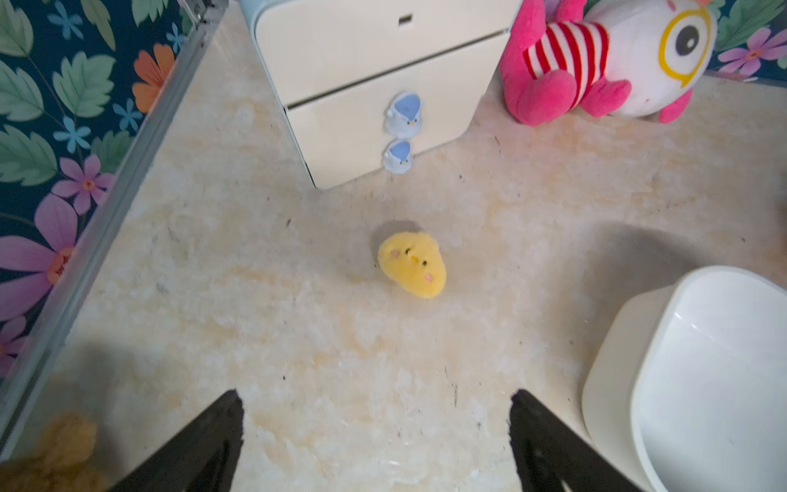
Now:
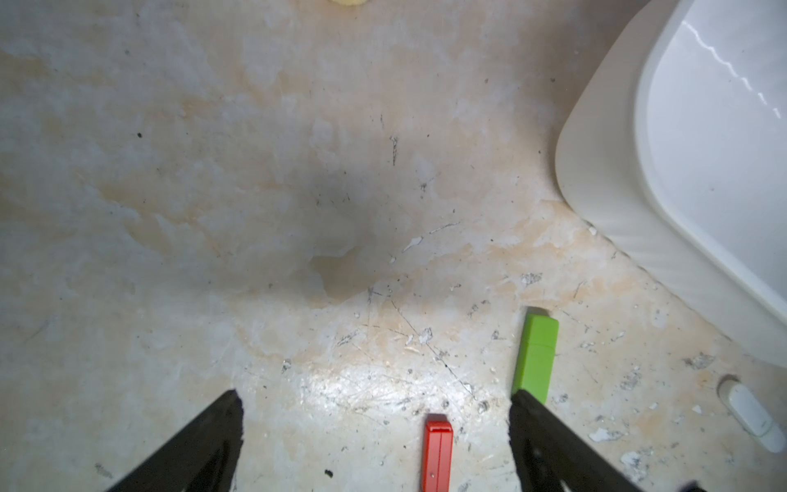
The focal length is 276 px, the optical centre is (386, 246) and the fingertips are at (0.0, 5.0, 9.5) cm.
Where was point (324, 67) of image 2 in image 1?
[406, 332]
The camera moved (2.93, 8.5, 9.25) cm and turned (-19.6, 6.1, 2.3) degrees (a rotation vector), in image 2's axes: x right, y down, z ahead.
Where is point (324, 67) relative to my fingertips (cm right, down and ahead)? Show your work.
In image 1: (406, 332)
Lens distortion: small, but non-square pixels can throw off triangulation
Depth ≈ 16.5 cm
Right of the camera ≈ -3.7 cm
Down from the camera ≈ -10.0 cm
From the fingertips = (right, down, depth) - fingertips = (-3.7, -10.0, 16.5) - (0.0, 5.0, 9.5) = (-3.7, -15.0, 7.0) cm
If I closed now, would that point be between the fingertips? no
